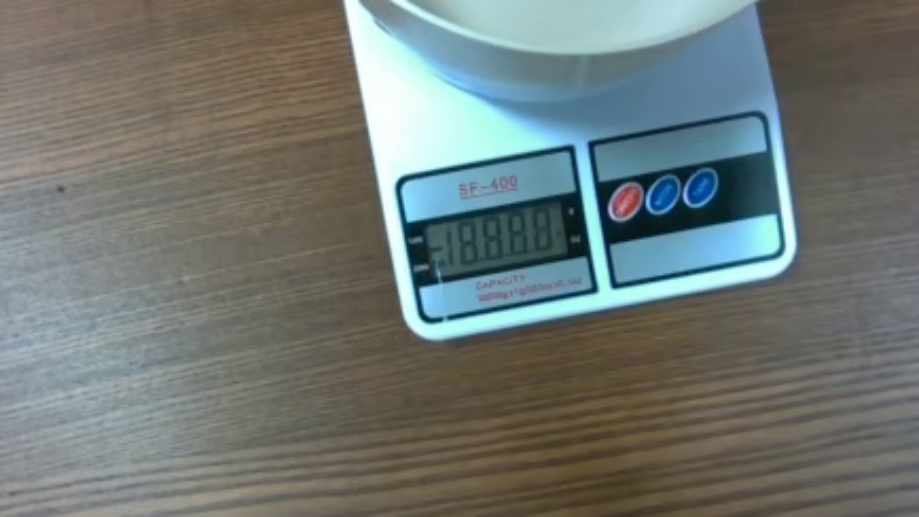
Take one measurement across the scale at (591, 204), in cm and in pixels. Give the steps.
Real size ≈ 15.1 cm
Edges: (377, 167), (774, 95)
Size in the image = √((774 - 377)² + (167 - 95)²) = 403 px
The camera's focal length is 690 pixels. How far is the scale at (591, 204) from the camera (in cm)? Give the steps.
Distance = focal length × real size / size in the image = 690 × 15.1 / 403 = 25.9 cm
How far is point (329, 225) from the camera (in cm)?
27.7
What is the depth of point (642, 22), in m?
0.250
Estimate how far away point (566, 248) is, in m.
0.258
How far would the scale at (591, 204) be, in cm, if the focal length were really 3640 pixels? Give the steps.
Distance = focal length × real size / size in the image = 3640 × 15.1 / 403 = 136.4 cm
